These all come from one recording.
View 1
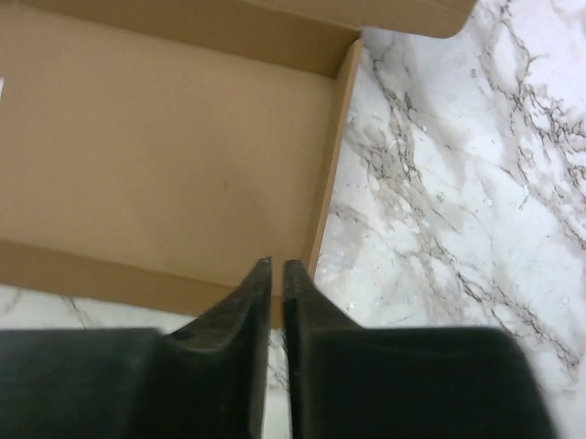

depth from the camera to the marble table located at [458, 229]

Approximately 0.289 m.

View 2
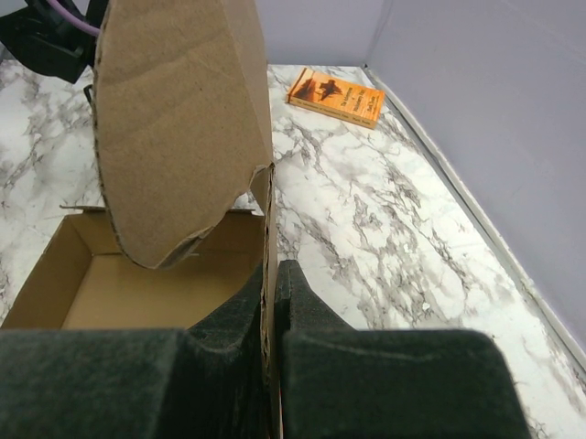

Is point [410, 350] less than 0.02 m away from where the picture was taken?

No.

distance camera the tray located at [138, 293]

Approximately 0.378 m.

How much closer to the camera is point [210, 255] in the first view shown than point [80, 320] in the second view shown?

0.071 m.

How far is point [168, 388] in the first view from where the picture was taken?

Approximately 0.032 m.

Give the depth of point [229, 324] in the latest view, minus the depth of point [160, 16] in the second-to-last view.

-0.174 m.

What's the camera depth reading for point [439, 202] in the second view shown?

Approximately 0.563 m.

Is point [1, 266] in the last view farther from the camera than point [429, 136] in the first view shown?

Yes.

